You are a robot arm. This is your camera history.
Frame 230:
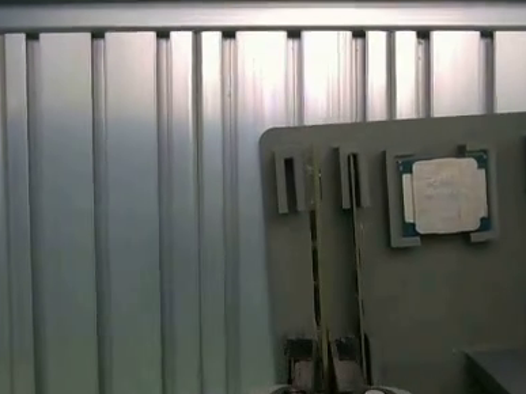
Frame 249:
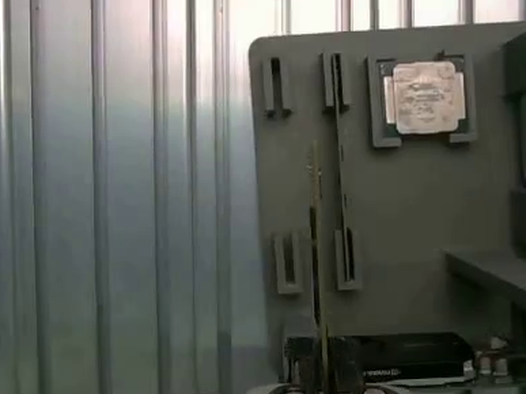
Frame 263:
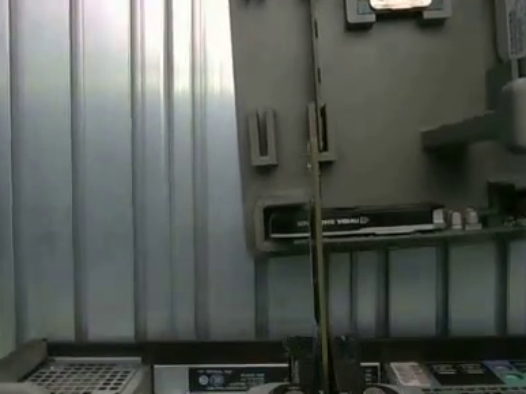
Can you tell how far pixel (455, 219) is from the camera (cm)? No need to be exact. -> In camera coordinates, pixel (455, 219) has a depth of 27 centimetres.
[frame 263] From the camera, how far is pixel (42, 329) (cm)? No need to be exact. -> The depth of pixel (42, 329) is 35 centimetres.
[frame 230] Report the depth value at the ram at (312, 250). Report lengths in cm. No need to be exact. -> The picture puts the ram at (312, 250) at a depth of 32 centimetres.
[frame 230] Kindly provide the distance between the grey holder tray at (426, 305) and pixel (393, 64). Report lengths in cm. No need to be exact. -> The distance separating the grey holder tray at (426, 305) and pixel (393, 64) is roughly 15 centimetres.
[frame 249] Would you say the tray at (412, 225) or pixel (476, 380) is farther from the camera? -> Comparing how far the tray at (412, 225) and pixel (476, 380) are from the camera, the farther is the tray at (412, 225).
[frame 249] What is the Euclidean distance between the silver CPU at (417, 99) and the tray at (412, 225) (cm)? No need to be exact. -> Measured in 3D, the distance from the silver CPU at (417, 99) to the tray at (412, 225) is 8 centimetres.
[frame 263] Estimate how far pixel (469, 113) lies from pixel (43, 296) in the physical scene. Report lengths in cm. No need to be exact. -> Pixel (469, 113) lies at a distance from pixel (43, 296) of about 30 centimetres.
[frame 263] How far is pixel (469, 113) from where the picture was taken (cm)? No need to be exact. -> The depth of pixel (469, 113) is 34 centimetres.
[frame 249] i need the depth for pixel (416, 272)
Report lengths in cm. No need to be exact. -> Measured from the camera, pixel (416, 272) is 34 centimetres away.
